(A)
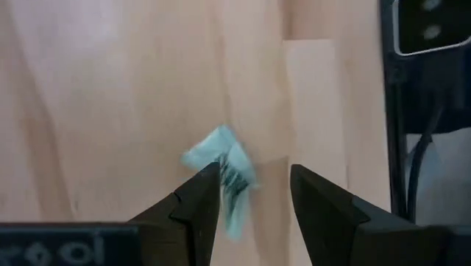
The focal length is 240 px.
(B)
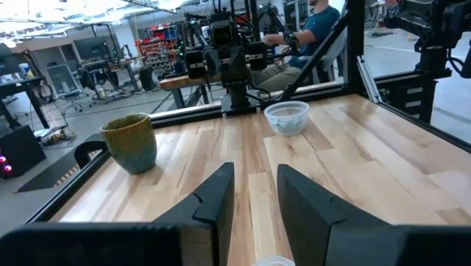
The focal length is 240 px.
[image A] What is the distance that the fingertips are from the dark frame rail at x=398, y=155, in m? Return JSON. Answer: {"value_m": 0.162}
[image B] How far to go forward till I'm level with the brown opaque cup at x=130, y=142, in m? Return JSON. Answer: {"value_m": 0.352}
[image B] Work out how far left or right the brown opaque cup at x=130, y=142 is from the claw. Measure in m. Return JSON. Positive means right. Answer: {"right_m": -0.228}
